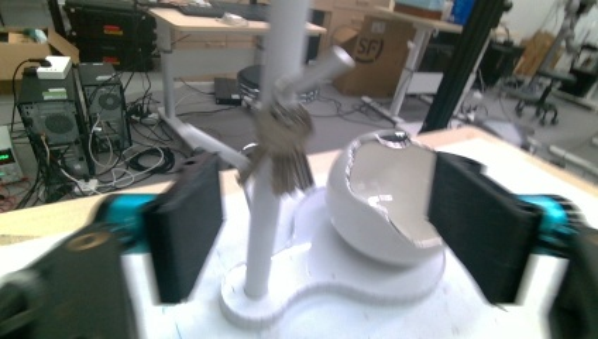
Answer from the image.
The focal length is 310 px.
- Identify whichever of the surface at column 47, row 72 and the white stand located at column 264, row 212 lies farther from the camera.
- The surface at column 47, row 72.
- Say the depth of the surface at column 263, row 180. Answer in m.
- 0.189 m.
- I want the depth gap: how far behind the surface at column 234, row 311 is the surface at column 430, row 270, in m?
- 0.070 m.
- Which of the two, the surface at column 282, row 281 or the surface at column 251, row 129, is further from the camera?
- The surface at column 251, row 129.
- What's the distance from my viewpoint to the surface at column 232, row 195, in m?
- 0.373 m.
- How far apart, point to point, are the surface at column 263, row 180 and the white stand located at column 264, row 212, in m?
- 0.027 m.
